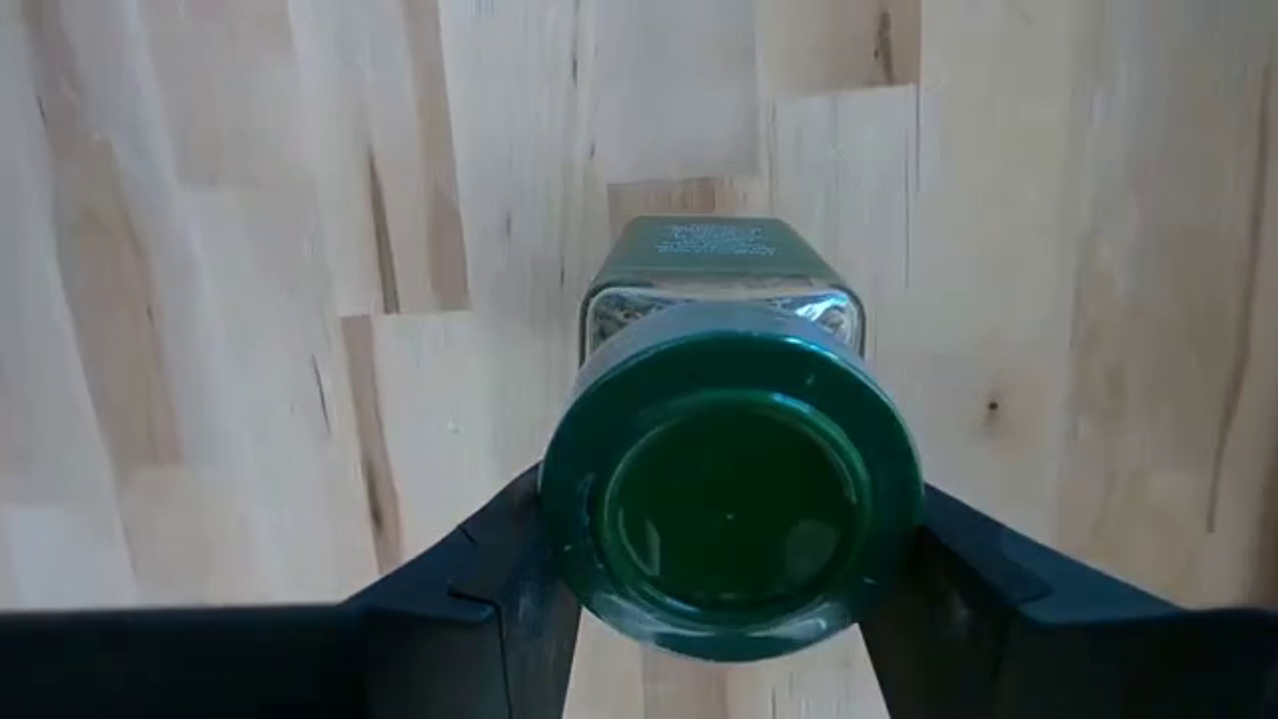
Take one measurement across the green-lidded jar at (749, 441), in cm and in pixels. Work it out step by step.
Actual span ≈ 4.2 cm
Edge pixels: (574, 398), (921, 484)
Apparent span = √((921 - 574)² + (484 - 398)²) = 357 px
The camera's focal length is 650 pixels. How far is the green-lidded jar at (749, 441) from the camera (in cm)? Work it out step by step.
Distance from the camera = focal length · actual span / apparent span = 650 · 4.2 / 357 = 7.6 cm
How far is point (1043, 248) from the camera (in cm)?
18.1
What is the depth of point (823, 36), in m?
0.174
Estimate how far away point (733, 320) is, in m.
0.076
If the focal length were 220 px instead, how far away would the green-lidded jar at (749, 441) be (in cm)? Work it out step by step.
Distance from the camera = focal length · actual span / apparent span = 220 · 4.2 / 357 = 2.6 cm
